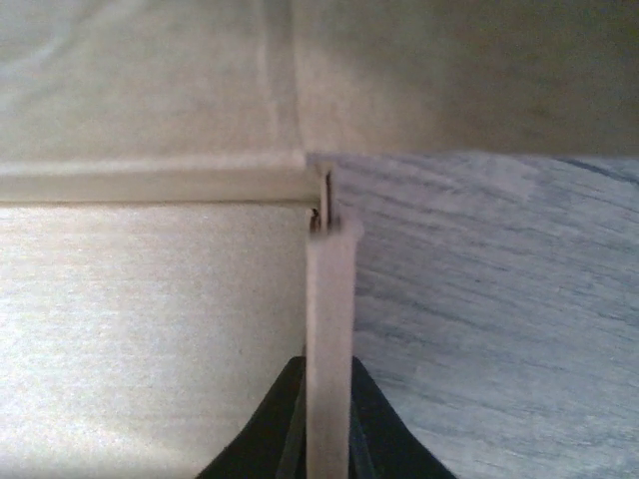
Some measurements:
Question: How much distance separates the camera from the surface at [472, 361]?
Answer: Roughly 11.5 cm from the viewpoint.

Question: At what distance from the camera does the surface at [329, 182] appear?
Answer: Maybe 10.6 cm.

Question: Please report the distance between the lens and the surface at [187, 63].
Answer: Roughly 10.8 cm from the viewpoint.

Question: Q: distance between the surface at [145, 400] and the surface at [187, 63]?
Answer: 9.6 cm or so.

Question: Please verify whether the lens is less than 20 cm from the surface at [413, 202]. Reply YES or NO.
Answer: YES

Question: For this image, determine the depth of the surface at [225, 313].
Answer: About 11.0 cm.

